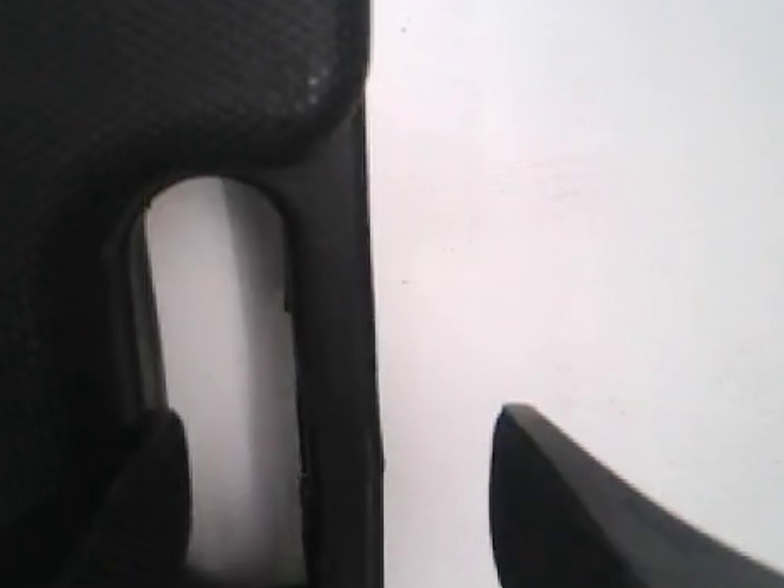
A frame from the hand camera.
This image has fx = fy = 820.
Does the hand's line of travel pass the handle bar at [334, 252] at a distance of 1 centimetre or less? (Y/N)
N.

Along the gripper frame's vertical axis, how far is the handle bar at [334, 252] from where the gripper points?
Up by 3.2 centimetres.

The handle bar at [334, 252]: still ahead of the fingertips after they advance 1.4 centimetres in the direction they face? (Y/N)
Y.

